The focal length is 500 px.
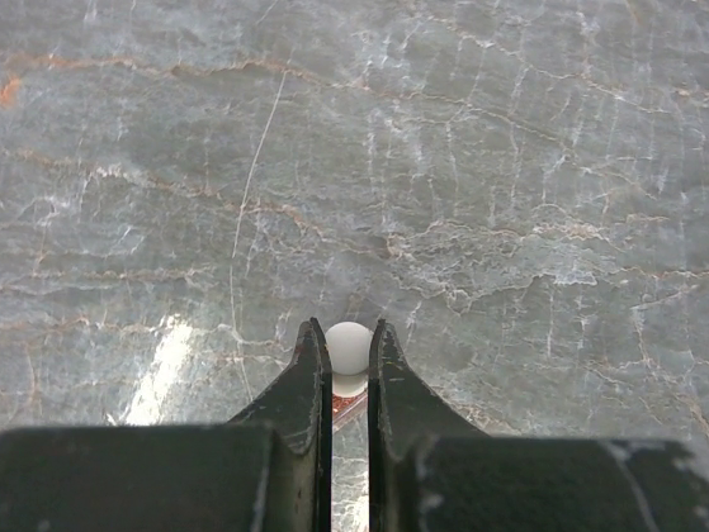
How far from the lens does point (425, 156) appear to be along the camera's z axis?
0.218 m

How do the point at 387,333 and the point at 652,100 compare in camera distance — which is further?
the point at 652,100

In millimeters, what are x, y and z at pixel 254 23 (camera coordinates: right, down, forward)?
(-43, -105, 216)

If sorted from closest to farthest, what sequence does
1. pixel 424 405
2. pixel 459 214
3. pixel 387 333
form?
pixel 424 405, pixel 387 333, pixel 459 214

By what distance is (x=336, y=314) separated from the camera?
20.6 cm

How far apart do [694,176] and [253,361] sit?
0.221 meters

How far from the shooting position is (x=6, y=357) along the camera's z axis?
0.190 meters

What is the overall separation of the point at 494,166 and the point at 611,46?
87mm

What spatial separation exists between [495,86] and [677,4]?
10.7 cm

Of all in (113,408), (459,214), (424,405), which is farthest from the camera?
(459,214)

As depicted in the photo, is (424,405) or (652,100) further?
(652,100)

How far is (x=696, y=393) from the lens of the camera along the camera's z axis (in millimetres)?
222

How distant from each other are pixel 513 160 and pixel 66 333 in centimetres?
20.0

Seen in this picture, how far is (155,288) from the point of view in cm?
19.9

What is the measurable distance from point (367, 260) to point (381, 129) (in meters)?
0.058

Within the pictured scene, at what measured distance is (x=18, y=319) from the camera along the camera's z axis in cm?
19.2

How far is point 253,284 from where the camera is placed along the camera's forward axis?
204mm

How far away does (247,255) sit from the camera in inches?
8.07

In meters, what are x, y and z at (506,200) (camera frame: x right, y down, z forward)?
(0.068, -0.029, 0.221)

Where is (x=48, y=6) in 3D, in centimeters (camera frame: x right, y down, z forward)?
(-12.6, -10.7, 20.6)

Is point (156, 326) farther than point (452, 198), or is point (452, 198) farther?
point (452, 198)

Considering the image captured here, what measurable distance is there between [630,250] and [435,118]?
10.8cm

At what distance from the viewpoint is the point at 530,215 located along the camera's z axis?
0.726 feet
